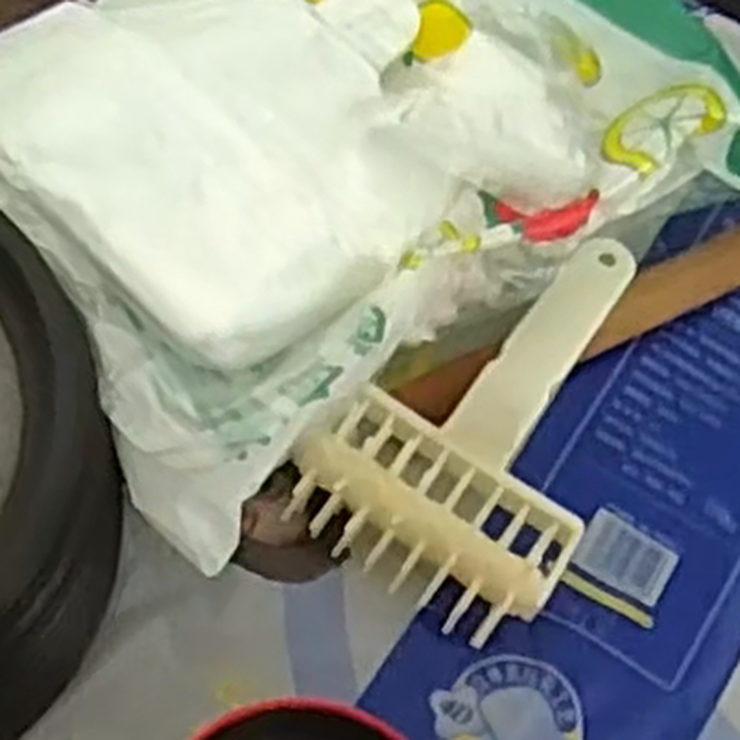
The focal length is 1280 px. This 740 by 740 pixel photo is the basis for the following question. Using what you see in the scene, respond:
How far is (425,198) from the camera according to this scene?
1.855ft

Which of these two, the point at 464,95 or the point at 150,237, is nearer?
the point at 150,237

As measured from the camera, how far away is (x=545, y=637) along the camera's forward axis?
0.577m

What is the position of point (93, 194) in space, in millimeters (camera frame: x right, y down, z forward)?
(-116, -73, 532)

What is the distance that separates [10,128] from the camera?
56.4cm

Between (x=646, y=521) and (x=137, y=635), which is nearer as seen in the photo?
(x=137, y=635)

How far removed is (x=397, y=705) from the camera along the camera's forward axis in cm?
54.9

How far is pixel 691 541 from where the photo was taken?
1.994 ft

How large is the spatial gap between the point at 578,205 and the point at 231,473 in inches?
7.37

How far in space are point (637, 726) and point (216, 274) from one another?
10.43 inches

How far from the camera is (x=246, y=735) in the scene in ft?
1.570

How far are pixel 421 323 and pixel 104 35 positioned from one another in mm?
201

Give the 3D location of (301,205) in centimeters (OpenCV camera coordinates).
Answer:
(-3.0, -6.9, 55.1)

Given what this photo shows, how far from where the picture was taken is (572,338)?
0.593m

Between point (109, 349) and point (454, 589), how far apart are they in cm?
18.0

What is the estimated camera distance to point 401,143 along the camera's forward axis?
573mm

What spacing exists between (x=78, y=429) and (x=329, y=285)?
0.387 ft

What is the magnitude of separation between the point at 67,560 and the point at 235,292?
4.86 inches

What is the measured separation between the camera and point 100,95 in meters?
0.575

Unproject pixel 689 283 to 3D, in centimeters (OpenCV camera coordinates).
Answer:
(15.6, -4.2, 67.4)
